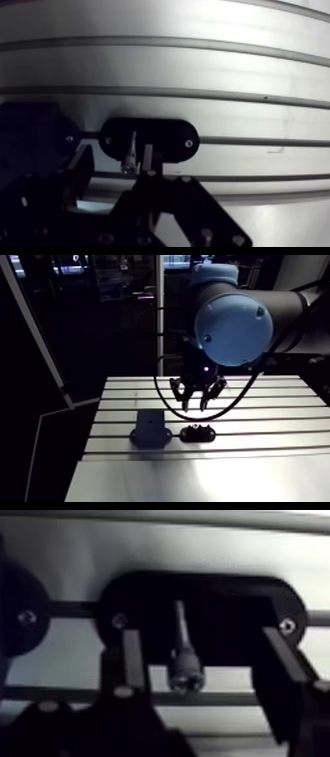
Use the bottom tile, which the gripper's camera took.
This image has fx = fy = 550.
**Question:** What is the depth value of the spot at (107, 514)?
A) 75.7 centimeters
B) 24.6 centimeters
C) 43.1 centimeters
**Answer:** B

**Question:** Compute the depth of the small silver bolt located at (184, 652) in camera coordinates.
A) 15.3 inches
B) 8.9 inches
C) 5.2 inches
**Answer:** B

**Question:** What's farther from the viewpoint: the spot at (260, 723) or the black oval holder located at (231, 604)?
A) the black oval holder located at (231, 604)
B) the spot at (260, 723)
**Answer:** B

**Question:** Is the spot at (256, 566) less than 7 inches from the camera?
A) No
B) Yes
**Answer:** A

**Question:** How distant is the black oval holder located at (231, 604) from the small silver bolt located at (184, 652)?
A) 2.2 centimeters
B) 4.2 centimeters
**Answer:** B

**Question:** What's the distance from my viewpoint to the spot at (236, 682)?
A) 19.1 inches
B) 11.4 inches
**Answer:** B

